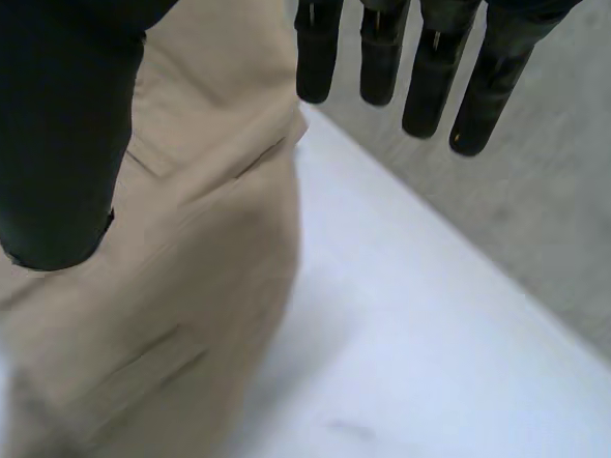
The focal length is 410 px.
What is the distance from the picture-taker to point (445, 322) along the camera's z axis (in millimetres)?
452

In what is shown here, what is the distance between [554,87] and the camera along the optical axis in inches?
23.53

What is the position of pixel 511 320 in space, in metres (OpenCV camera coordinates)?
(0.278, 0.124, 0.549)

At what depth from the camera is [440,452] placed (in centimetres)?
30.6

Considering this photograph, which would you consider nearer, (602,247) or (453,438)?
(453,438)

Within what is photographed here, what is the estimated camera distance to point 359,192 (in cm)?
60.5

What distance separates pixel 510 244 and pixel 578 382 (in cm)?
23.3

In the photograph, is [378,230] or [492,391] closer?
[492,391]

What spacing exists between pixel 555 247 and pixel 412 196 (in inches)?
9.42

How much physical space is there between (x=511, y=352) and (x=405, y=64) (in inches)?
19.27

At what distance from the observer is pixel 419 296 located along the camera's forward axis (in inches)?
18.31

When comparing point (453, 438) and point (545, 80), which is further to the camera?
point (545, 80)

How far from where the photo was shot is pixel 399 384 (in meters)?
0.34

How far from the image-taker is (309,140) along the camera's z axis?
2.155ft

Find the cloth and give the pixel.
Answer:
(186, 291)

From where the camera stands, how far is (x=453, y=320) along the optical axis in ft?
1.52

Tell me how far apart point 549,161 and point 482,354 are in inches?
13.82

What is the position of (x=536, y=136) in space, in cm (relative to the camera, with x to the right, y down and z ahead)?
(35.7, -14.3, 62.3)
